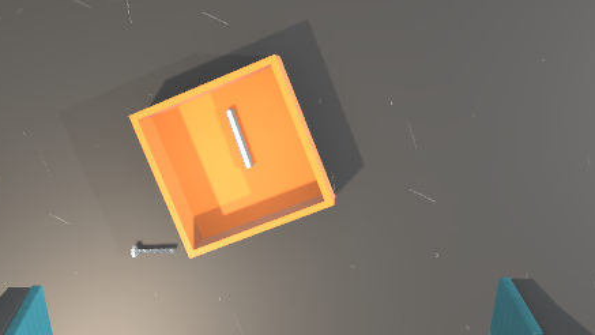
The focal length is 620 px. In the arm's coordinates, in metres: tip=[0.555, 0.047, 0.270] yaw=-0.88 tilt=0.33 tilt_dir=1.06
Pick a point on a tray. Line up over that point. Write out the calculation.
Tray: at (217, 166)
Spot straight below the gripper: (324, 147)
Offset right in the image ≈ -0.067 m
Offset up in the image ≈ -0.012 m
Image right, in the arm's axes = (cos(yaw), sin(yaw)) = (cos(-0.88), sin(-0.88)) = (0.637, -0.771)
Image up, in the arm's axes = (-sin(yaw), cos(yaw)) = (0.771, 0.637)
Move = offset right × image right + offset up × image up = -0.067 × (0.637, -0.771) + (-0.012) × (0.771, 0.637) = (-0.052, 0.044) m
New position = tip + move = (0.555, 0.047) + (-0.052, 0.044) = (0.503, 0.091) m
Length of the move = √((-0.052)² + 0.044²) = 0.068 m
Lined up already (within 0.02 m)? 0.068 ≥ 0.02, so no
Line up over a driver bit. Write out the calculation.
Driver bit: at (238, 138)
Spot straight below the gripper: (324, 147)
Offset right in the image ≈ -0.052 m
Offset up in the image ≈ 0.006 m
Image right, in the arm's axes = (cos(yaw), sin(yaw)) = (cos(-0.88), sin(-0.88)) = (0.637, -0.771)
Image up, in the arm's axes = (-sin(yaw), cos(yaw)) = (0.771, 0.637)
Move = offset right × image right + offset up × image up = -0.052 × (0.637, -0.771) + 0.006 × (0.771, 0.637) = (-0.028, 0.044) m
New position = tip + move = (0.555, 0.047) + (-0.028, 0.044) = (0.527, 0.091) m
Length of the move = √((-0.028)² + 0.044²) = 0.052 m
Lined up already (within 0.02 m)? 0.052 ≥ 0.02, so no
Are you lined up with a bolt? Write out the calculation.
Bolt: at (150, 251)
Spot straight below the gripper: (324, 147)
Offset right in the image ≈ -0.112 m
Offset up in the image ≈ -0.067 m
Image right, in the arm's axes = (cos(yaw), sin(yaw)) = (cos(-0.88), sin(-0.88)) = (0.637, -0.771)
Image up, in the arm's axes = (-sin(yaw), cos(yaw)) = (0.771, 0.637)
Move = offset right × image right + offset up × image up = -0.112 × (0.637, -0.771) + (-0.067) × (0.771, 0.637) = (-0.123, 0.044) m
New position = tip + move = (0.555, 0.047) + (-0.123, 0.044) = (0.432, 0.091) m
Length of the move = √((-0.123)² + 0.044²) = 0.131 m
Lined up (within 0.02 m)? 0.131 ≥ 0.02, so no
